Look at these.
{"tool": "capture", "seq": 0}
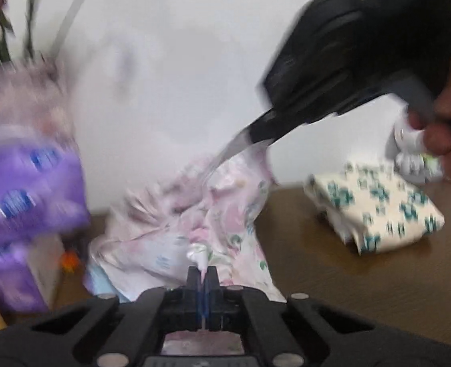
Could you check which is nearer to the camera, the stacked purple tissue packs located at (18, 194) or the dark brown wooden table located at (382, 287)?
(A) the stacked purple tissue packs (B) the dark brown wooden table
A

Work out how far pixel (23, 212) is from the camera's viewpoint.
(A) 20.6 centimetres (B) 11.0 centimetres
A

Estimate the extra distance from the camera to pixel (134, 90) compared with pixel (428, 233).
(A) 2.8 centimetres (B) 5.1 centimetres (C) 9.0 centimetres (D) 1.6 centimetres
C

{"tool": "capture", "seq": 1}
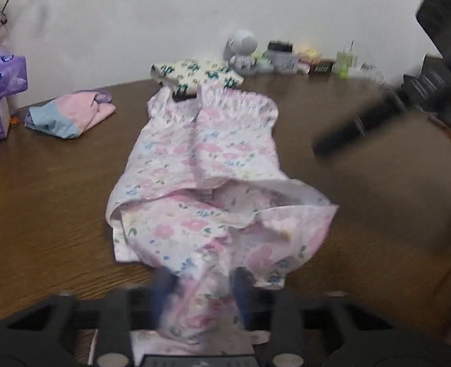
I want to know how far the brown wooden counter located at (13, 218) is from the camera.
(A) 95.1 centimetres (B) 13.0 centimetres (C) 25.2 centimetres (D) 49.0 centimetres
C

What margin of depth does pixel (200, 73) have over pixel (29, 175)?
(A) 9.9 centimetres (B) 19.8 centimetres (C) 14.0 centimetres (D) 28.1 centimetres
D

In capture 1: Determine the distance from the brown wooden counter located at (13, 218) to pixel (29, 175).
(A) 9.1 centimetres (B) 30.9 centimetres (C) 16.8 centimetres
A

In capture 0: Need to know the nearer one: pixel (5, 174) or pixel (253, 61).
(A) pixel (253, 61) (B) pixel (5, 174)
B

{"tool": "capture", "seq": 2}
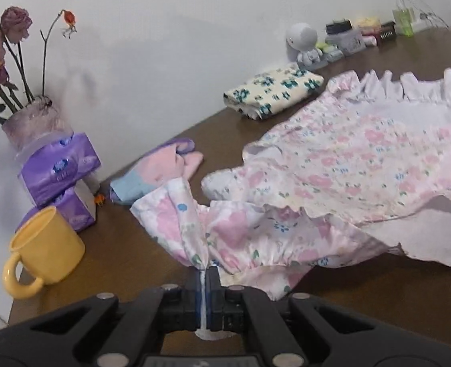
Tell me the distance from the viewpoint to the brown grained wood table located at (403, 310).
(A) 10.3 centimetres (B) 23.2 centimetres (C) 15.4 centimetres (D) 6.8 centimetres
C

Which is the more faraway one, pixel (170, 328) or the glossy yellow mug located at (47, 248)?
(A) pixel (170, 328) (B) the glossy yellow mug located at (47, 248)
B

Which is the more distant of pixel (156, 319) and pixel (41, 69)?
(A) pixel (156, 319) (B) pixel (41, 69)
B

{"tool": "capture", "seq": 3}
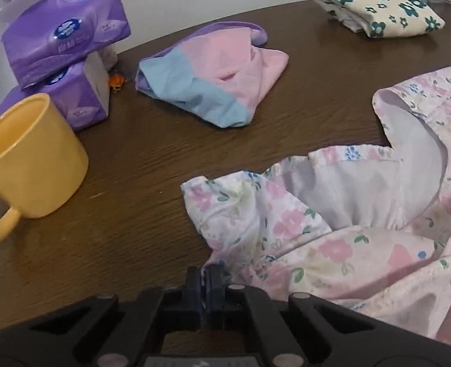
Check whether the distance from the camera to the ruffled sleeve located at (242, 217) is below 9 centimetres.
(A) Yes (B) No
B

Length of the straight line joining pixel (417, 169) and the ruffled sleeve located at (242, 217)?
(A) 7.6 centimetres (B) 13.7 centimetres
B

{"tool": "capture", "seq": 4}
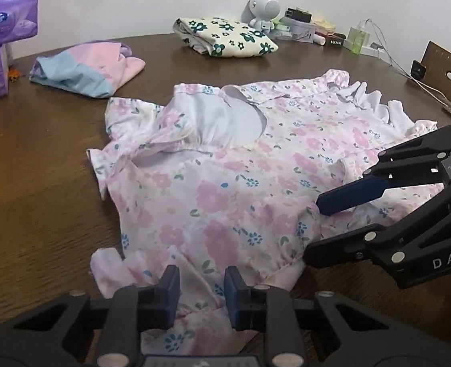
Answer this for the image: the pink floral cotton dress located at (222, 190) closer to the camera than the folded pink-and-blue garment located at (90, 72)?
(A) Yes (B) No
A

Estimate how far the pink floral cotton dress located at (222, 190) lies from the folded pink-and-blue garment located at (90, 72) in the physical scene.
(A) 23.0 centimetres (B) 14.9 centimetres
A

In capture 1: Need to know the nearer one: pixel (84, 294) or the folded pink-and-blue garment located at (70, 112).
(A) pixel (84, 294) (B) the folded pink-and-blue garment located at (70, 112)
A

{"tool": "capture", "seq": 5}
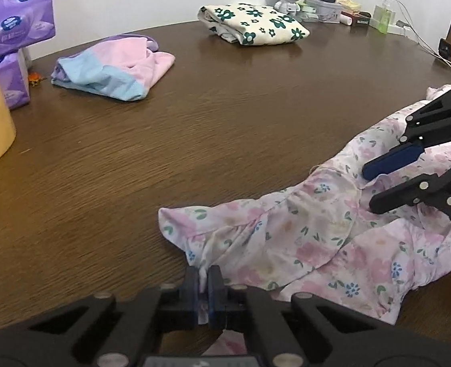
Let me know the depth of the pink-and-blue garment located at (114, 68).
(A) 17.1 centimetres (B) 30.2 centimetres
B

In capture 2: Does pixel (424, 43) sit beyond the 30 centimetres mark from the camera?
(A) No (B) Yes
B

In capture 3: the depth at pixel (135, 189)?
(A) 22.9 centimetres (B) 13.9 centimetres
A

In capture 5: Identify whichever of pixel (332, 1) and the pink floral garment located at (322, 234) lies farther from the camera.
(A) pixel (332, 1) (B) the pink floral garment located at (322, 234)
A

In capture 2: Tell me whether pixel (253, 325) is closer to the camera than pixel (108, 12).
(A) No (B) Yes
B

